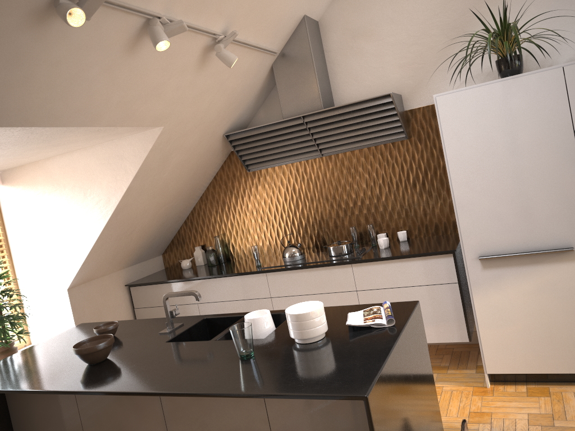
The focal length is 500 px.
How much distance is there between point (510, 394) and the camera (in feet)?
10.5

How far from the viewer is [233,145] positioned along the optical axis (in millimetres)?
4499

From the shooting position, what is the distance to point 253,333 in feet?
8.46

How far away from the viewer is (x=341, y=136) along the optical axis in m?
4.20

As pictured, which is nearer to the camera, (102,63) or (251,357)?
(251,357)

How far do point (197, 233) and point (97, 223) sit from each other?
4.27 feet

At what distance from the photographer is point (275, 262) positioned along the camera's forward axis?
434cm

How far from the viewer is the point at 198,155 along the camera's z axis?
436 centimetres

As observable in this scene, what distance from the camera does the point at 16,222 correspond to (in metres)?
4.39

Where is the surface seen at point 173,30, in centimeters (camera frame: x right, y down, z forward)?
(-63, -92, 277)

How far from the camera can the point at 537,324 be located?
10.4ft

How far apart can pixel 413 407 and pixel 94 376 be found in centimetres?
149

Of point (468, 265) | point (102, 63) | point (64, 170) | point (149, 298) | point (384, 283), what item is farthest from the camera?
point (149, 298)

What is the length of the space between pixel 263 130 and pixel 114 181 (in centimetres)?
130

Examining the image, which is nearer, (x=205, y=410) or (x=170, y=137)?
(x=205, y=410)

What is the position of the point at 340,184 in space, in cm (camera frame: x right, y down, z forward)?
(47, -8, 443)

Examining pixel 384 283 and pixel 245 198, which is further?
pixel 245 198

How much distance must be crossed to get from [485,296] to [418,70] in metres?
1.85

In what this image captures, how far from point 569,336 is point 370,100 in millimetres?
2123

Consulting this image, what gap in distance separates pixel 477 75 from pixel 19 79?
10.3 ft

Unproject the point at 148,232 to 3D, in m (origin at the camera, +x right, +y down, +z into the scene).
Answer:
(-1.31, 0.36, 4.69)

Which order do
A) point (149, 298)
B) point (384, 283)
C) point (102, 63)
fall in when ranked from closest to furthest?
point (102, 63) → point (384, 283) → point (149, 298)

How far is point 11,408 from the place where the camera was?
9.83ft
